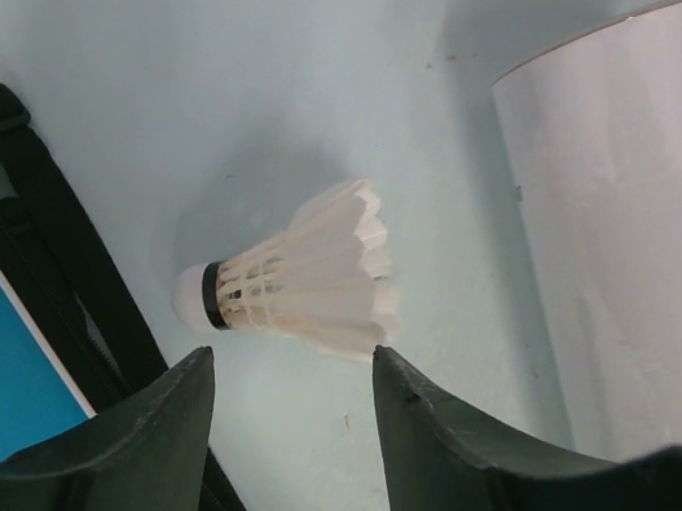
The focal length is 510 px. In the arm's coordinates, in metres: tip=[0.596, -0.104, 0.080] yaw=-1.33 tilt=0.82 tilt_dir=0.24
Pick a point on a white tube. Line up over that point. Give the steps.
White tube: pixel (605, 219)
Spot straight below the gripper: (292, 345)
Error right in the picture ~ 0.097 m
Error up in the picture ~ 0.041 m
Picture right, in the arm's axes = (cos(yaw), sin(yaw)) = (cos(-1.33), sin(-1.33)) = (0.238, -0.971)
Picture up, in the arm's axes = (-sin(yaw), cos(yaw)) = (0.971, 0.238)
Move = error right * picture right + error up * picture up = 0.097 * (0.238, -0.971) + 0.041 * (0.971, 0.238) = (0.063, -0.084) m
New position = tip + move = (0.596, -0.104) + (0.063, -0.084) = (0.659, -0.188) m
Length of the move = sqrt(0.063**2 + (-0.084)**2) = 0.105 m
Lined up before the move (within 0.02 m)? 0.105 >= 0.02, so no
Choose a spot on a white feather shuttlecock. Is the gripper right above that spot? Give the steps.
White feather shuttlecock: pixel (294, 277)
Spot straight below the gripper: (292, 345)
Error right in the picture ~ 0.001 m
Error up in the picture ~ 0.024 m
Picture right, in the arm's axes = (cos(yaw), sin(yaw)) = (cos(-1.33), sin(-1.33)) = (0.238, -0.971)
Picture up, in the arm's axes = (-sin(yaw), cos(yaw)) = (0.971, 0.238)
Move = error right * picture right + error up * picture up = 0.001 * (0.238, -0.971) + 0.024 * (0.971, 0.238) = (0.024, 0.005) m
New position = tip + move = (0.596, -0.104) + (0.024, 0.005) = (0.620, -0.099) m
Length of the move = sqrt(0.024**2 + 0.005**2) = 0.025 m
Lined up (within 0.02 m)? 0.025 >= 0.02, so no
